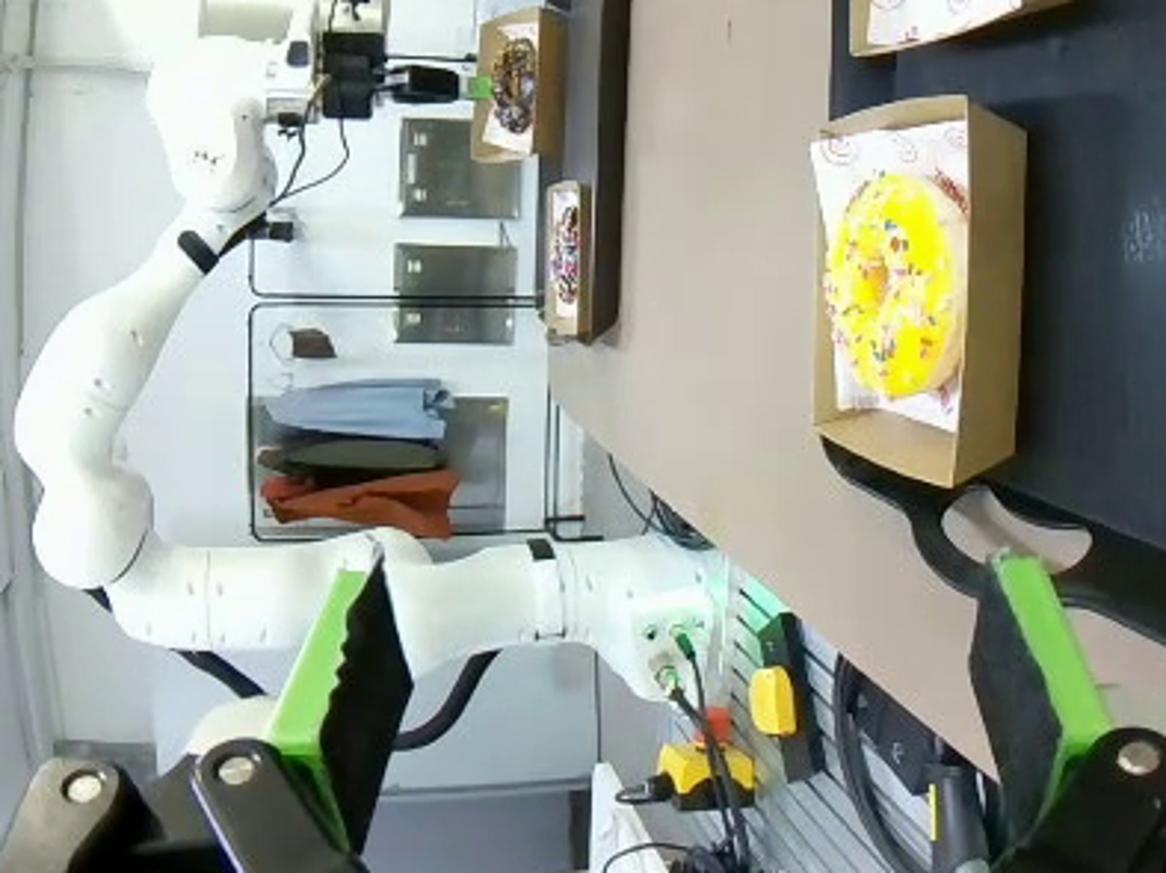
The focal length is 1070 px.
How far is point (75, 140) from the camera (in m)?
3.875
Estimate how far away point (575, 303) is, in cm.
99.7
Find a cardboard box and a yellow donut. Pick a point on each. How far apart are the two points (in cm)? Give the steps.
Cardboard box: pixel (927, 454), depth ~ 39.9 cm
Yellow donut: pixel (901, 247), depth ~ 41.3 cm
Difference in the image plane ~ 8.0 cm
Depth difference = 41.3 - 39.9 = 1.4 cm
Straight-line distance = sqrt(difference in the image plane**2 + depth difference**2) = sqrt(8.0**2 + 1.4**2) = 8.1 cm
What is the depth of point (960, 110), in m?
0.386
